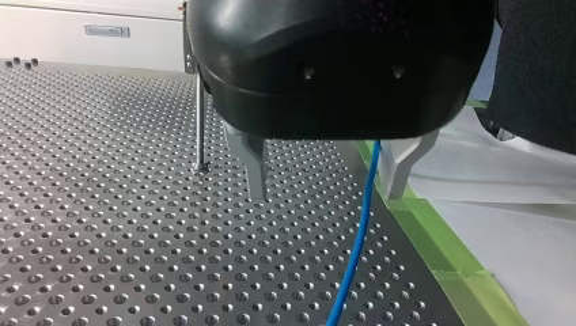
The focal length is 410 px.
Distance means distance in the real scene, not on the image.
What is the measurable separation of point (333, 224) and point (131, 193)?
7.70 inches

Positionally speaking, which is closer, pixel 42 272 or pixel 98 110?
pixel 42 272

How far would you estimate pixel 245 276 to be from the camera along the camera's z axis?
31.0 centimetres

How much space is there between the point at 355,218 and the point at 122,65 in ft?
3.405

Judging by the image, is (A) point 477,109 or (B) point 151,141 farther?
(A) point 477,109

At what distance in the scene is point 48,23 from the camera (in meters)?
1.122

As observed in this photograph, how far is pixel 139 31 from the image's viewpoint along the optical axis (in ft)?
3.819

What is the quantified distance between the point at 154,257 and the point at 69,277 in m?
0.057

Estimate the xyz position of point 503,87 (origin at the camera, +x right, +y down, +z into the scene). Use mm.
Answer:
(401, -168, 789)

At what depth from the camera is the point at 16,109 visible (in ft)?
1.767

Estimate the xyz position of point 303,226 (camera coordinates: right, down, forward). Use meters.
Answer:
(0.010, 0.046, 0.375)

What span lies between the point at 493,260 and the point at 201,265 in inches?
9.89

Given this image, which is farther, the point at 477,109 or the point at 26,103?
the point at 477,109

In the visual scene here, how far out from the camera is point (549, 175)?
567 mm

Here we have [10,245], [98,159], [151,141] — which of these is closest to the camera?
[10,245]

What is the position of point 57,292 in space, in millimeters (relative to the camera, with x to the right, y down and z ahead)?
(-155, 77, 273)

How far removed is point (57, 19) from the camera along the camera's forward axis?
112.1 cm

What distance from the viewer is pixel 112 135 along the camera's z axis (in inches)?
19.72

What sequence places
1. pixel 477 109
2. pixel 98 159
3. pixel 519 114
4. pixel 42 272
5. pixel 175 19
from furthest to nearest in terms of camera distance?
pixel 175 19, pixel 477 109, pixel 519 114, pixel 98 159, pixel 42 272

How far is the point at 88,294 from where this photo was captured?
0.275 m

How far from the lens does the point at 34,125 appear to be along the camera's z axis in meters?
0.501

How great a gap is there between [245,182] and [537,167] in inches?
17.12

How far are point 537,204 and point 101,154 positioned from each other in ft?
1.618
